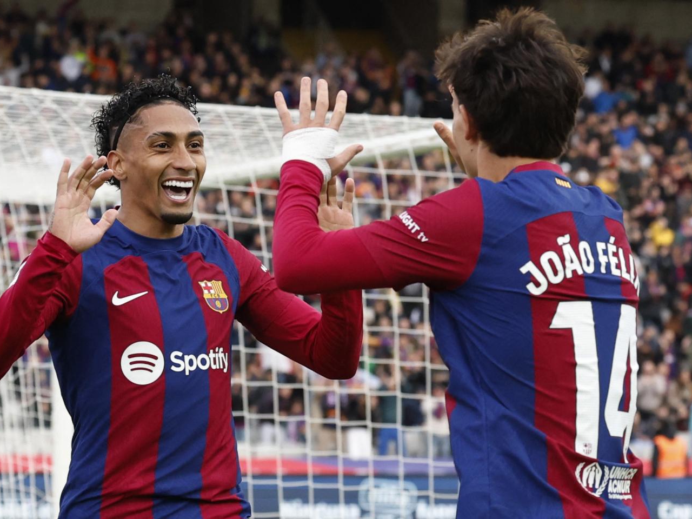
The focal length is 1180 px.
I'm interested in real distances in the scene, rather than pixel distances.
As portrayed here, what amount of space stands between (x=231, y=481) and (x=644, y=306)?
13747 millimetres

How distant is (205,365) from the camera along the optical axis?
138 inches

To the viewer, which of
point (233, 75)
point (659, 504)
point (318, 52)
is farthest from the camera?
point (318, 52)

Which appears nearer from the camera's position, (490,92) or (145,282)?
(490,92)

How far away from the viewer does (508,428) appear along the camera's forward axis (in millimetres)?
2753

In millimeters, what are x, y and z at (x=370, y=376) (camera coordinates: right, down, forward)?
(220, 1072, 10834)

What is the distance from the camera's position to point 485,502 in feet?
8.98

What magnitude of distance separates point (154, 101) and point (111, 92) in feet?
47.1

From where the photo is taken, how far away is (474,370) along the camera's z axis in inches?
111

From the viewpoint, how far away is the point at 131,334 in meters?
3.42

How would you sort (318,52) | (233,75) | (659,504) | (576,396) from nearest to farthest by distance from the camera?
(576,396)
(659,504)
(233,75)
(318,52)

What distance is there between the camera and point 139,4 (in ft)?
72.4

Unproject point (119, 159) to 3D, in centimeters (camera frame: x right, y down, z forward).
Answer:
(-72, -32, 372)

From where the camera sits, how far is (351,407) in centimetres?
1067

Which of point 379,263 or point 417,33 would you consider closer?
point 379,263

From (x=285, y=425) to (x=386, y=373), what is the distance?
1544mm

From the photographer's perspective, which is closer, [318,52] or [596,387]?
[596,387]

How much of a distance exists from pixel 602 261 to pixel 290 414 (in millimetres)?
8723

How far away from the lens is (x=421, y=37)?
24.1 metres

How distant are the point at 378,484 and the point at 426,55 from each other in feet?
46.5

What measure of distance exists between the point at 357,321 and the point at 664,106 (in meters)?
18.5

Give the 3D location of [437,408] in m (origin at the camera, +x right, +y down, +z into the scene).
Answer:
(0.91, 1.49, 11.78)

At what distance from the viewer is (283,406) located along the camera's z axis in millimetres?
11600
